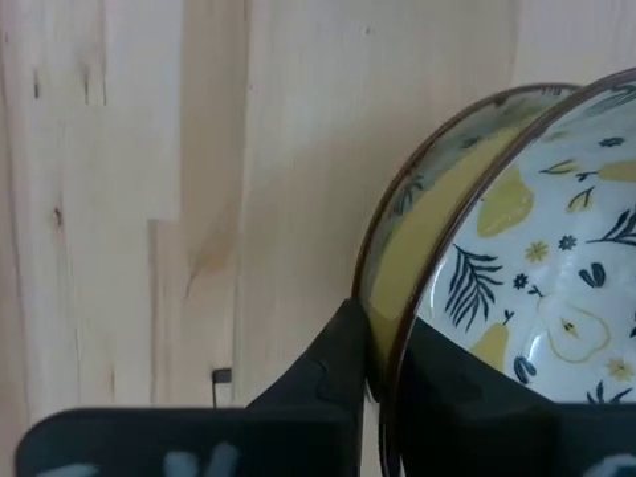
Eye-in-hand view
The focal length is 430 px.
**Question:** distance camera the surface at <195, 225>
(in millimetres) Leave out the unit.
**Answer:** 295

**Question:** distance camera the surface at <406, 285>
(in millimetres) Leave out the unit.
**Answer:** 82

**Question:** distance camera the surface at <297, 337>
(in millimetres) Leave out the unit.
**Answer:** 166

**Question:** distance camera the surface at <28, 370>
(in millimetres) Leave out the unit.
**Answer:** 283

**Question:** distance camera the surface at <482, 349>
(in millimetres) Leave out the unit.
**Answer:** 135

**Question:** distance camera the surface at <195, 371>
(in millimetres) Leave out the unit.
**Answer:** 314

